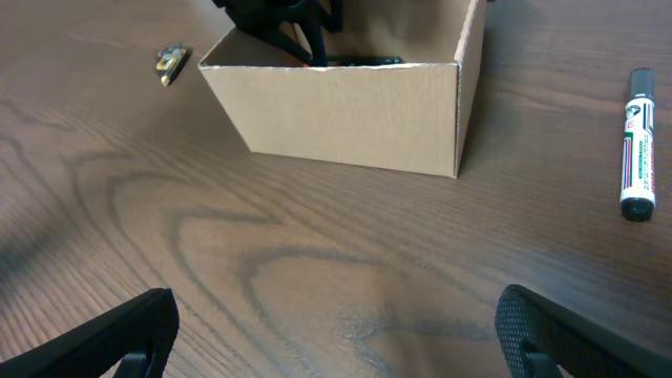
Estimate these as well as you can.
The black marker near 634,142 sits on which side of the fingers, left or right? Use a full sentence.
Compared with the jaws, the black marker near 634,142 is off to the right.
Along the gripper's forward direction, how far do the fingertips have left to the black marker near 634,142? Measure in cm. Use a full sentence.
Along the gripper's pointing direction, the black marker near 634,142 lies ahead of the fingertips by 14 cm.
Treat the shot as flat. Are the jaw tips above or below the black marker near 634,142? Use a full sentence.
The jaw tips appear below the black marker near 634,142 in the shot.
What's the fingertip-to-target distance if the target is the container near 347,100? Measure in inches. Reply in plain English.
Straight-line range from the fingertips to the container near 347,100: 7 in.
